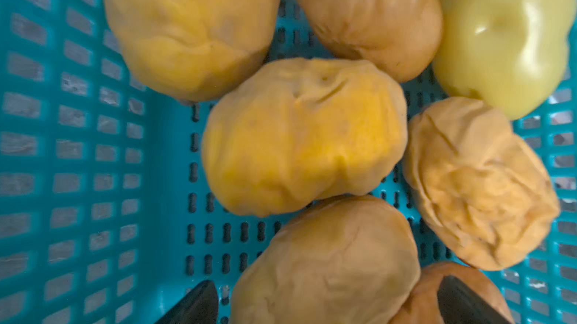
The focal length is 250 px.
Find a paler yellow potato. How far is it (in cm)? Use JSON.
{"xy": [304, 138], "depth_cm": 8.0}
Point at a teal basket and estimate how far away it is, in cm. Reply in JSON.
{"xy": [105, 228], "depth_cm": 10.0}
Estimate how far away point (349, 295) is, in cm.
9.0
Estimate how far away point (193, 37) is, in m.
0.087
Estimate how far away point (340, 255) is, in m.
0.091
